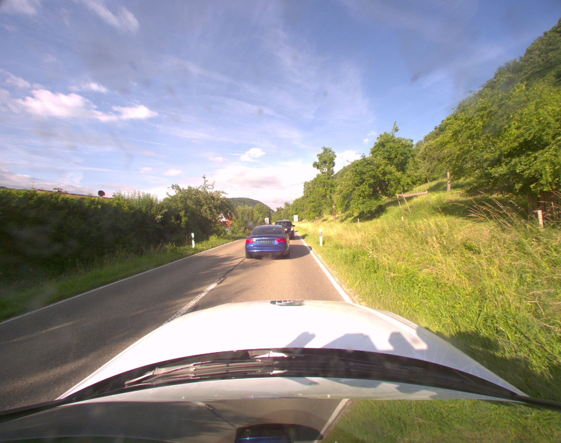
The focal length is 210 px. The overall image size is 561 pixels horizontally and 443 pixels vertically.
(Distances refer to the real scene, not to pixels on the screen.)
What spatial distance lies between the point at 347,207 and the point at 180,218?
15550 mm

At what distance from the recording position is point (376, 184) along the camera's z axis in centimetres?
2265

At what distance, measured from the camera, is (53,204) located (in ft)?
28.3

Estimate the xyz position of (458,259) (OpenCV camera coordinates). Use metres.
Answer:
(4.22, 0.94, 5.09)

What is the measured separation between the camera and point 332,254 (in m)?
8.17

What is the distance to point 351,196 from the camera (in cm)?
2160

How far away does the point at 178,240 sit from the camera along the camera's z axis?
15170 millimetres

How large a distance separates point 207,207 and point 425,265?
20.6 meters

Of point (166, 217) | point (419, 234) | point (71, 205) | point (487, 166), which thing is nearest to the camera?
point (419, 234)

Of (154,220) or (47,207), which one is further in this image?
(154,220)

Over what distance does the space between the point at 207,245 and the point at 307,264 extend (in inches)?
338

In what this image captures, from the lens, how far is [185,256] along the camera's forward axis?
1014 centimetres

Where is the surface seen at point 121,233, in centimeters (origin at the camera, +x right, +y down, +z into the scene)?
(-933, 73, 1201)

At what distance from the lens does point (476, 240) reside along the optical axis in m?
5.24

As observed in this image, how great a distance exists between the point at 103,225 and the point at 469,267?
1464cm

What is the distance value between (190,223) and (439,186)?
4059 centimetres

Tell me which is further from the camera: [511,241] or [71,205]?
[71,205]

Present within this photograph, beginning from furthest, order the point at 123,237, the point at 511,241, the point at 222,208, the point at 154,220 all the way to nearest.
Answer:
the point at 222,208
the point at 154,220
the point at 123,237
the point at 511,241

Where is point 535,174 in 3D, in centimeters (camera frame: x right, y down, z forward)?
(682, -121, 570)

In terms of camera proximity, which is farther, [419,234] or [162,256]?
[162,256]

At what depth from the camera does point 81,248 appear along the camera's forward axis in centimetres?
994

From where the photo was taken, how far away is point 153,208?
1420 centimetres

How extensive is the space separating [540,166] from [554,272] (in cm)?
411
